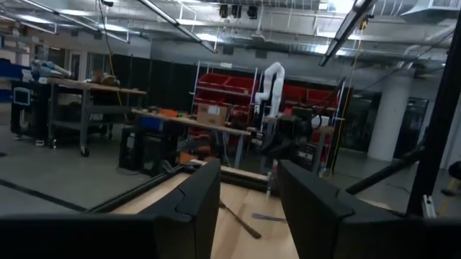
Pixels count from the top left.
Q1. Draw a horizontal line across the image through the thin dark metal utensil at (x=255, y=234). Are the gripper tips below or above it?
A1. above

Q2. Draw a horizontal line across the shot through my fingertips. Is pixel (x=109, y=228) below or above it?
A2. below

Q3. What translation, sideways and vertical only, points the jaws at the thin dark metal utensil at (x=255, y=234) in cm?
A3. 4.0 cm to the right; 32.7 cm down

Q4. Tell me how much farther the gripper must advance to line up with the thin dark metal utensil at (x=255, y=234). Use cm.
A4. 30.3 cm

